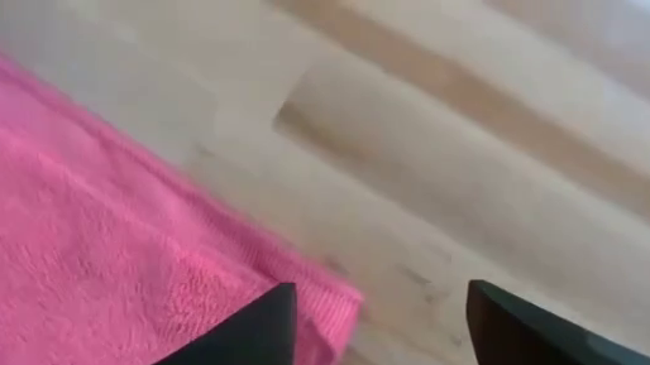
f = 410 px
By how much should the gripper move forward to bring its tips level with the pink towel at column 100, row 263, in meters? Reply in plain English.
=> Depth-wise, along the approach, the pink towel lies in front of the fingers by 0.054 m.
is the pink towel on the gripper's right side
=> No.
